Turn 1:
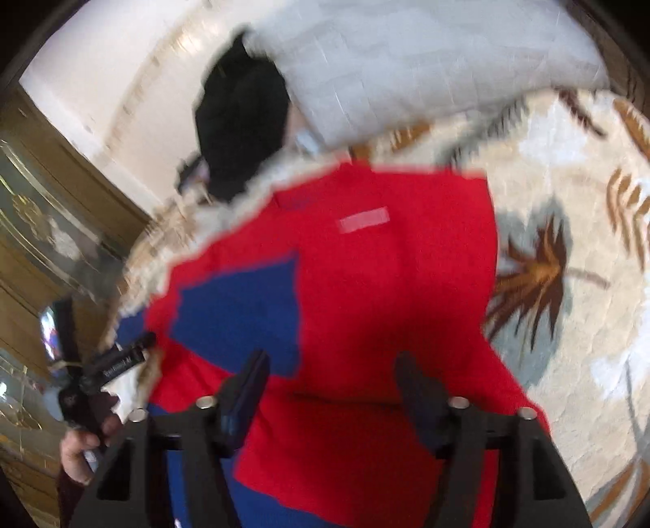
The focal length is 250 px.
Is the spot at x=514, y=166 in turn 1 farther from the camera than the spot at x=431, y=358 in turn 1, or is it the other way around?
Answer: The spot at x=514, y=166 in turn 1
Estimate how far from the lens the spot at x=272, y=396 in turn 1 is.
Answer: About 17.1 centimetres
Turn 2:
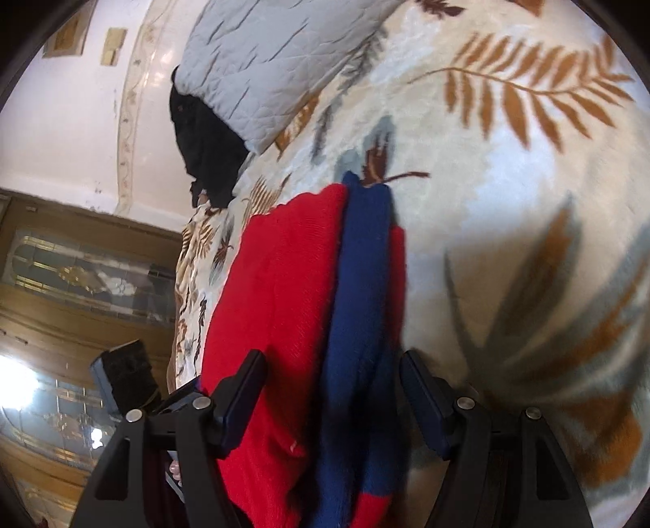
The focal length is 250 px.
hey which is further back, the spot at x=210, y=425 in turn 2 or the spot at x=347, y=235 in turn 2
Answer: The spot at x=347, y=235 in turn 2
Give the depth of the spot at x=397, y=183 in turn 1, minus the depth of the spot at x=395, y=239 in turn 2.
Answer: 8.0 centimetres
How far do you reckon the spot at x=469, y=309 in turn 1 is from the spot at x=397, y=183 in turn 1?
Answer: About 14.1 centimetres
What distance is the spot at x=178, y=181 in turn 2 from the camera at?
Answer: About 102.2 centimetres
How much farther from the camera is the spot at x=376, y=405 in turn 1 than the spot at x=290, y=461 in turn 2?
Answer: 3.8 centimetres
